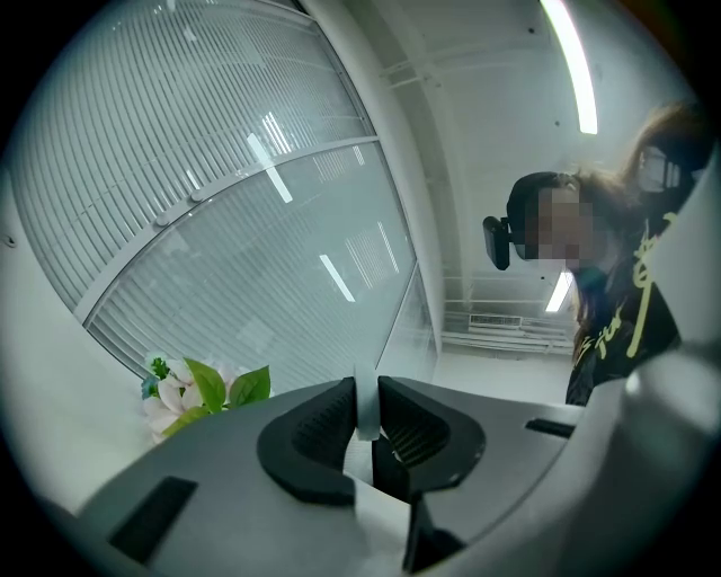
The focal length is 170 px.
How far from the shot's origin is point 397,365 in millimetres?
1287

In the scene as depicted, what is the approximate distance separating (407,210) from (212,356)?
1.527m

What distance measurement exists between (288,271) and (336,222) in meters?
0.318

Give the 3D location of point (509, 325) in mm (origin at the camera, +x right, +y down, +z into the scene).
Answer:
(2491, 549, 2296)

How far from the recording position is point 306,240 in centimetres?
58.0

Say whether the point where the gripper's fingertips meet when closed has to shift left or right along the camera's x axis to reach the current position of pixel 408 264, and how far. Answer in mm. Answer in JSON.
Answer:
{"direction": "right", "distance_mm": 410}

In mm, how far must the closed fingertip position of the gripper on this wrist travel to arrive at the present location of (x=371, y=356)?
914

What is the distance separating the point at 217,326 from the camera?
350 millimetres

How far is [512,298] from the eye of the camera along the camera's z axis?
2517mm

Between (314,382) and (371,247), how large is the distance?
0.732 m

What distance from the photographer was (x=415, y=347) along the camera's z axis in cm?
169.9

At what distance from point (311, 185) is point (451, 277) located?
2.902 meters

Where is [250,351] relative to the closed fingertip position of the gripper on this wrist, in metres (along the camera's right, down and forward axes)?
(-0.321, 0.114, 0.311)

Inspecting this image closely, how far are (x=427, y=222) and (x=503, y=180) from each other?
3.679 feet

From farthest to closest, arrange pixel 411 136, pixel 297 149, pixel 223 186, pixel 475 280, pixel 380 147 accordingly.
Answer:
pixel 475 280 > pixel 411 136 > pixel 380 147 > pixel 297 149 > pixel 223 186

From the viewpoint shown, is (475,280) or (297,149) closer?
(297,149)

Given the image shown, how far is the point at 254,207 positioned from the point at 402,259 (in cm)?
113.7

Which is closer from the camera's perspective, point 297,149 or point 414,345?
point 297,149

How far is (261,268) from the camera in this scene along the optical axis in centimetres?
45.0

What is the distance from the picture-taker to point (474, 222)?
79.36 inches

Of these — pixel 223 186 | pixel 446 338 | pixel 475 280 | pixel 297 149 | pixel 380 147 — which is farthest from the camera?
pixel 446 338

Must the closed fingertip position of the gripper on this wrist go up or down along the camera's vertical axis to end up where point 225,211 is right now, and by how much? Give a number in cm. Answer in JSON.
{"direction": "up", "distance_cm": 26.3}

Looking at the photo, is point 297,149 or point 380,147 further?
point 380,147

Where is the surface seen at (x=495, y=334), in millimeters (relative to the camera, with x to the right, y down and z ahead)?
(2415, 754, 2564)

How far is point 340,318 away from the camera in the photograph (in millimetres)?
741

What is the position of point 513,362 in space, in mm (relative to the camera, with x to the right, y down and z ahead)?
(2917, 1344, 2486)

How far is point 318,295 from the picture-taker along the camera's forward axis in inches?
24.90
